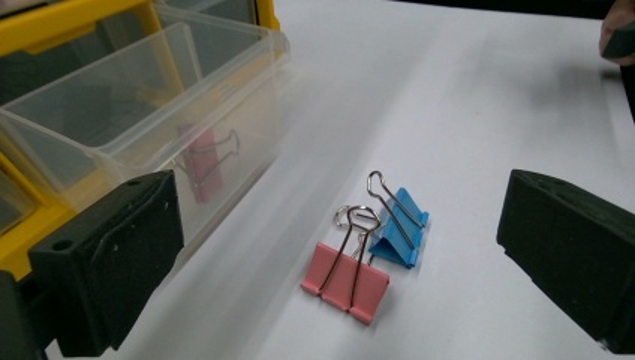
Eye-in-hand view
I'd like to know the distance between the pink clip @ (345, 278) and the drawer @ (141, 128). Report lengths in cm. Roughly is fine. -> Roughly 12 cm.
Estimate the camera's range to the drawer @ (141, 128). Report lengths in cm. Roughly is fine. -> I'd say 12 cm.
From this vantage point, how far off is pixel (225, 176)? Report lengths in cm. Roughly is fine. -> Depth: 19 cm.
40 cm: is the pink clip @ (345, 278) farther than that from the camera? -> nope
